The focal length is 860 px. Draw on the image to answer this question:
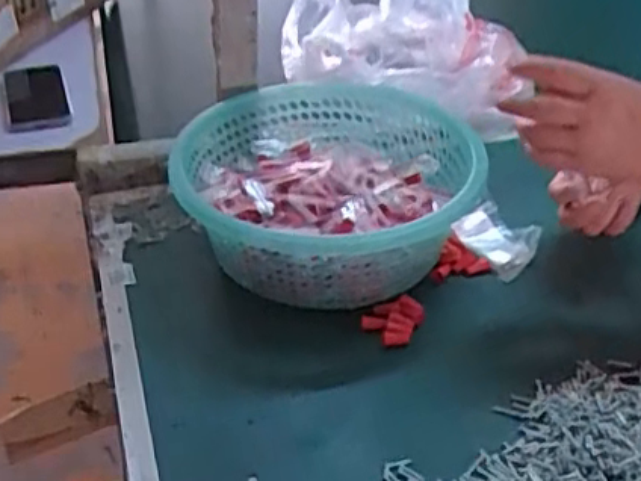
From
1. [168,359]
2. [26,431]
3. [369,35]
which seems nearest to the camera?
[168,359]

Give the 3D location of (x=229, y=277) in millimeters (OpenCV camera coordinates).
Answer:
(-80, 33, 755)

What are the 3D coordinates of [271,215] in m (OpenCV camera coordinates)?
(-0.041, -0.021, 0.720)

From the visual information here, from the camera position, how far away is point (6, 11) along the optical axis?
107.3 centimetres

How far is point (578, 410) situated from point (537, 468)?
65mm

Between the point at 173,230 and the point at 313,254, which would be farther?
the point at 173,230

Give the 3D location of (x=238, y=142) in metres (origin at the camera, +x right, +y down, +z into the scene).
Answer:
(-0.083, -0.099, 0.870)

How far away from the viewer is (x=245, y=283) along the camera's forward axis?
74.8cm

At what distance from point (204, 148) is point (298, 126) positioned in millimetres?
101

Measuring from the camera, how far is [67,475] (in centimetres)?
154.8

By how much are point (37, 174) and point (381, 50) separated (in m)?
0.440

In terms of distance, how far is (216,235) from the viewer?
2.310ft

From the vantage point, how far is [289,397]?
66.7 cm

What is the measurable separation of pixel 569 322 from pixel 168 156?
1.422ft

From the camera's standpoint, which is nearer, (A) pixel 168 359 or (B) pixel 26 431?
(A) pixel 168 359

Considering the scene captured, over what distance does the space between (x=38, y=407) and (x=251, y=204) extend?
2.782 ft

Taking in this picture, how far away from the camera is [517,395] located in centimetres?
65.9

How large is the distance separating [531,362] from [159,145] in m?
0.447

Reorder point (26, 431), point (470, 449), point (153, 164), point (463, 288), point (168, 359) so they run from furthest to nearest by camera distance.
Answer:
point (26, 431)
point (153, 164)
point (463, 288)
point (168, 359)
point (470, 449)

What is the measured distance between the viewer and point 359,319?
72.8 cm

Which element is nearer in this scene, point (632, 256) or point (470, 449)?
point (470, 449)

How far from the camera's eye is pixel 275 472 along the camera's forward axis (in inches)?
24.03

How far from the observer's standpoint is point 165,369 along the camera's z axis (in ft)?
2.274
